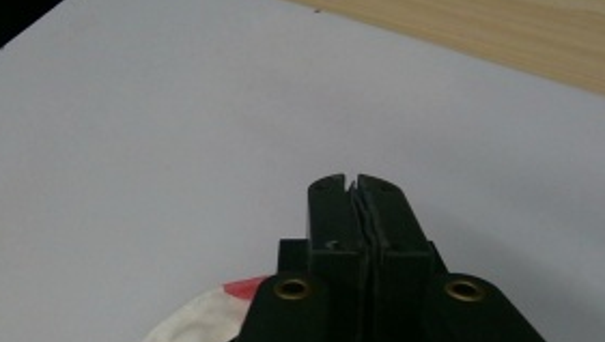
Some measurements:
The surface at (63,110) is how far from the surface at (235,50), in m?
0.110 meters
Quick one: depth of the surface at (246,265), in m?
0.190 meters
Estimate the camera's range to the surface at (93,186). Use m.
0.238 meters
